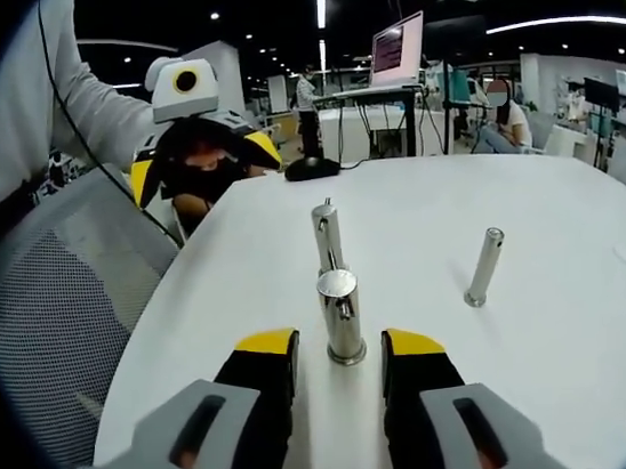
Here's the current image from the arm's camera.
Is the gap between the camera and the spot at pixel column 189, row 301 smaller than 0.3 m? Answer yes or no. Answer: yes
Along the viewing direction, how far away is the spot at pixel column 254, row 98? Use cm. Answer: 475.1
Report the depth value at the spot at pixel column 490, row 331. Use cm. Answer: 12.6
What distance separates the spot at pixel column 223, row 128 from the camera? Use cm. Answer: 21.1
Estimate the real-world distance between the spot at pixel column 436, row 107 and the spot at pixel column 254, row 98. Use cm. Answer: 443.9
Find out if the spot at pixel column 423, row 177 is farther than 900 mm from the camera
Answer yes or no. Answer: no
